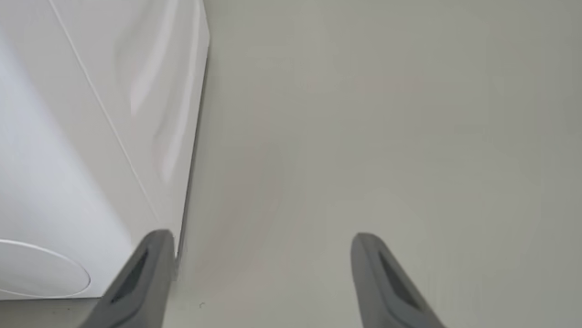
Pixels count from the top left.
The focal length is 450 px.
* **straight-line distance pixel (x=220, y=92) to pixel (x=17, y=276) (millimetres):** 332
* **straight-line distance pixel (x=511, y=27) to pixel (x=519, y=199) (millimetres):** 292
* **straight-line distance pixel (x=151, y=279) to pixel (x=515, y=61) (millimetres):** 605
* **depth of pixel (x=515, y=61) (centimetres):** 58.5
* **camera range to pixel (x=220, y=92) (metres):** 0.589
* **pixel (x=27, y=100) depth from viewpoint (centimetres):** 20.7
